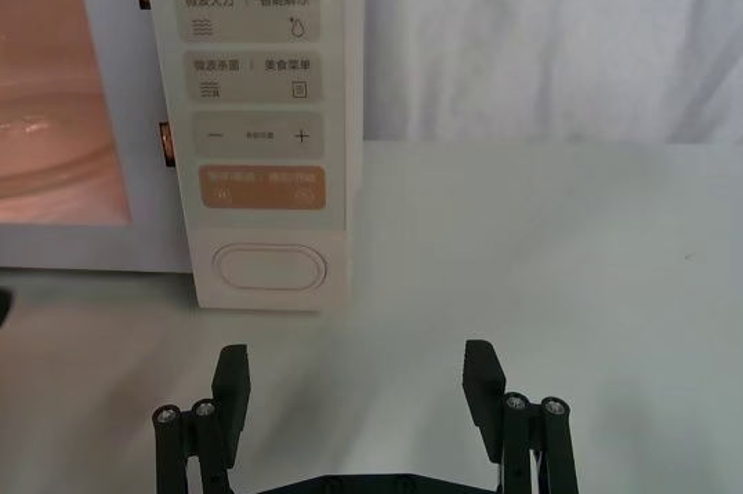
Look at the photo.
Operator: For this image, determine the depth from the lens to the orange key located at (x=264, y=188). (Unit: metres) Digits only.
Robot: 0.253
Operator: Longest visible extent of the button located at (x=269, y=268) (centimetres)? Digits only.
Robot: 5.7
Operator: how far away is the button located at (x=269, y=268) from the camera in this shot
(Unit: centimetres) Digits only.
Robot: 27.4
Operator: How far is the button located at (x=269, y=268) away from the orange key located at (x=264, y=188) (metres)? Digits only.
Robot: 0.046
